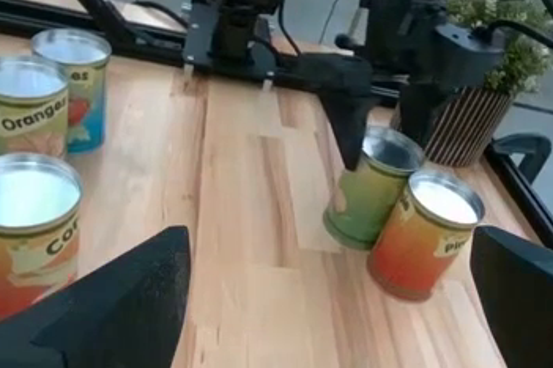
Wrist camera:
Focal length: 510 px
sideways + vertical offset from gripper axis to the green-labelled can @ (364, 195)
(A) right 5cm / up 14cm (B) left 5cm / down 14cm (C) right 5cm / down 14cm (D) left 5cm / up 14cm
C
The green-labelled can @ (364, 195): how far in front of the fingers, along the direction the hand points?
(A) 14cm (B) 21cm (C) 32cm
C
